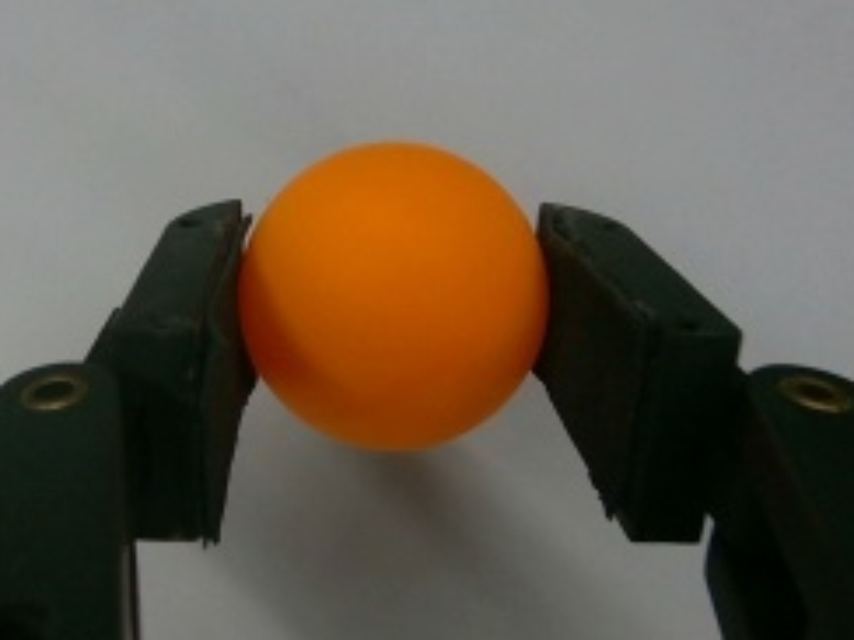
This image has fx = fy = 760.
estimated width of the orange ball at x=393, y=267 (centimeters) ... 3.3
